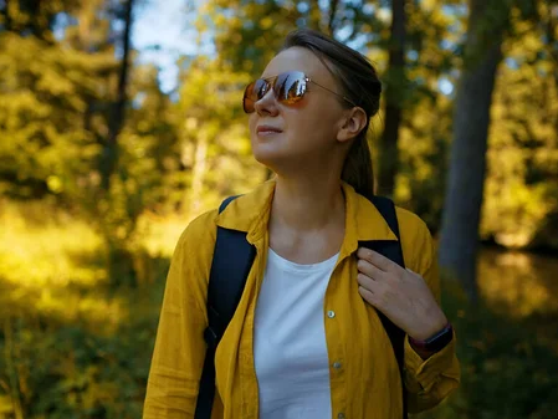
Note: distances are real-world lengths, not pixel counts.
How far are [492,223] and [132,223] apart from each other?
18.9 metres

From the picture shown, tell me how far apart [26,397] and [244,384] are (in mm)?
2430

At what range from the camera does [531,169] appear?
23139 mm

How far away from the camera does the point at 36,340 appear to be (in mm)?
4150

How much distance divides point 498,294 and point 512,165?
50.1 ft

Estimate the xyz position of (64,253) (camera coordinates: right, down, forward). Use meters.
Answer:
(-2.83, 0.57, 7.24)

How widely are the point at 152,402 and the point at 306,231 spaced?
0.62 metres

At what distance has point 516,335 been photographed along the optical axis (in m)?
5.28

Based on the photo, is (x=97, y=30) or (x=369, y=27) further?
(x=97, y=30)

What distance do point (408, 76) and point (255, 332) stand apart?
16.9ft

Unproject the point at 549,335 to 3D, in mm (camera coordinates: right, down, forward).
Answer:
(3127, 1449, 6411)

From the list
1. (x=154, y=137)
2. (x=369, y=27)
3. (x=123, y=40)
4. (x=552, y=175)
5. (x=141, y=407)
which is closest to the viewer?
(x=141, y=407)

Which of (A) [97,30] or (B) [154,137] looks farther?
(A) [97,30]

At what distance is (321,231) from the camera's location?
63.0 inches

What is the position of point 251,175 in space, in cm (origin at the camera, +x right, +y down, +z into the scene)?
(-126, -155, 2543)

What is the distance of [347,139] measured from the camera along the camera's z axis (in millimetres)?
1583

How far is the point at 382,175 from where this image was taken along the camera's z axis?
7.14 metres

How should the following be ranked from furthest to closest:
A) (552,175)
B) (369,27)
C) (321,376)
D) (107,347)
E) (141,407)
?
(552,175), (369,27), (107,347), (141,407), (321,376)

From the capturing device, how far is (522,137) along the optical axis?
23.5 meters

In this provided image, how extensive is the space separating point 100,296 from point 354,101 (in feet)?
15.6

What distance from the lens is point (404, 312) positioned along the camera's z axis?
56.4 inches

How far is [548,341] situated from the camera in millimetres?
5767

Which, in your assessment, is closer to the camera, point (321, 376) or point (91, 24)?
point (321, 376)
